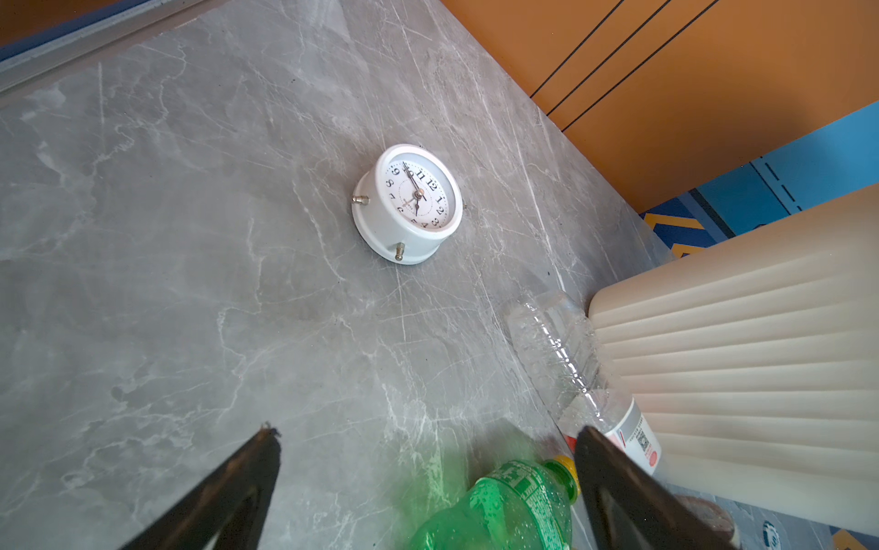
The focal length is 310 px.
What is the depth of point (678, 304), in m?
0.281
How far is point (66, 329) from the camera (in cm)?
16.1
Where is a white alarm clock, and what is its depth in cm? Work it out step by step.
Location: (407, 205)
Edge pixels: (369, 245), (443, 165)
Span in the image = sqrt((443 - 369)**2 + (245 - 165)**2) = 109 px
Physical span ~ 9.2 cm
Depth = focal length * physical span / span in the image = 310 * 9.2 / 109 = 26.2 cm
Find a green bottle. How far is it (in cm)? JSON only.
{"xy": [514, 510], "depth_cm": 19.5}
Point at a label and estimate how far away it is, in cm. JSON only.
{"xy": [517, 474], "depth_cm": 21.9}
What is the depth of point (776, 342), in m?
0.223
